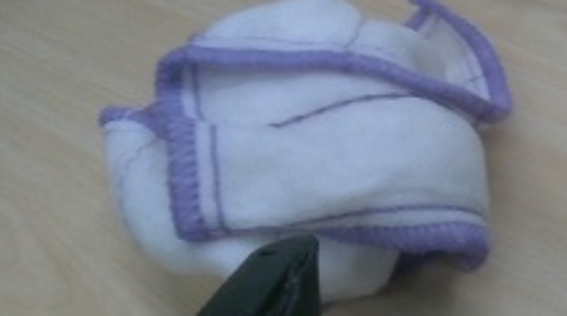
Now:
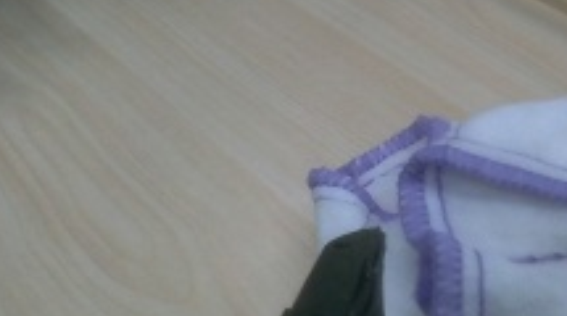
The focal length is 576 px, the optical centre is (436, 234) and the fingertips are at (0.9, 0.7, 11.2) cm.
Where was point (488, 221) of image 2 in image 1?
[235, 102]
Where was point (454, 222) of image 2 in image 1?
[206, 111]
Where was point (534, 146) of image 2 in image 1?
[271, 30]
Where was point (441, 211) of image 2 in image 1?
[195, 106]
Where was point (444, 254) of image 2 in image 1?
[175, 130]
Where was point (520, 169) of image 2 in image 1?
[255, 51]
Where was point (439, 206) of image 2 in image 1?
[193, 103]
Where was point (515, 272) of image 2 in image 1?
[247, 133]
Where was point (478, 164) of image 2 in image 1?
[216, 54]
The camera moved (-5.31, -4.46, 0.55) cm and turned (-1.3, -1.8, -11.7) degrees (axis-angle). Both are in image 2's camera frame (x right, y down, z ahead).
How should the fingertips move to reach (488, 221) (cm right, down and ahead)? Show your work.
In image 1: (235, 102)
Lens distortion: small
Corrected for the turn = (235, 102) rotated by (1.3, 1.8, 11.7) degrees = (286, 53)
Parallax in x = 286 - 488 = -202 px
Pixels from centre = 286 - 436 = -150 px
Depth = (focal length * move right - pixels from centre * move ahead) / parallax = (576 * (-5.31) - (-150) * 0.55) / (-202) = (-3058.56 - (-82.5)) / (-202) = -2976.06 / (-202) = 14.7 cm
Right of the camera = (x - centre x) * depth / focal length = (488 - 436) * 14.7 / 576 = 1.3 cm
Down from the camera = (y - centre y) * depth / focal length = (221 - 234) * 14.7 / 576 = -0.3 cm
From the fingertips = (right, down, depth) - fingertips = (1.3, -0.3, 14.7) - (0.9, 0.7, 11.2) = (0.4, -1.0, 3.5) cm
Between the fingers? no
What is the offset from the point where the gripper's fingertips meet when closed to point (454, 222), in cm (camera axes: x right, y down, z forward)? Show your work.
In image 1: (206, 111)
Lens distortion: small
Corrected for the turn = (206, 111) rotated by (1.3, 1.8, 11.7) degrees = (256, 57)
Parallax in x = 256 - 454 = -198 px
Pixels from centre = 256 - 436 = -180 px
Depth = (focal length * move right - pixels from centre * move ahead) / parallax = (576 * (-5.31) - (-180) * 0.55) / (-198) = (-3058.56 - (-99)) / (-198) = -2959.56 / (-198) = 14.9 cm
Right of the camera = (x - centre x) * depth / focal length = (454 - 436) * 14.9 / 576 = 0.5 cm
Down from the camera = (y - centre y) * depth / focal length = (222 - 234) * 14.9 / 576 = -0.3 cm
From the fingertips = (right, down, depth) - fingertips = (0.5, -0.3, 14.9) - (0.9, 0.7, 11.2) = (-0.4, -1.0, 3.7) cm
Between the fingers? no
